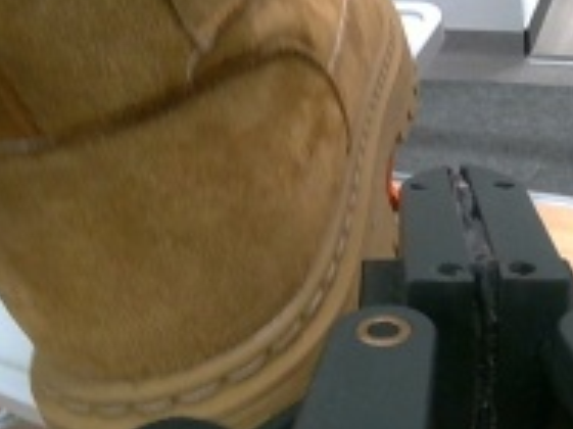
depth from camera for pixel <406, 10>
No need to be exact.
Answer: 35 centimetres
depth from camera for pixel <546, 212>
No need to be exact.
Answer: 44 centimetres
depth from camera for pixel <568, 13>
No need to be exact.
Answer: 175 centimetres
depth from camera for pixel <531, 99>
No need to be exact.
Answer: 153 centimetres
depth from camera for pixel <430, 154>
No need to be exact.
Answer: 149 centimetres
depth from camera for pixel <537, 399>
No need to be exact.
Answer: 8 centimetres
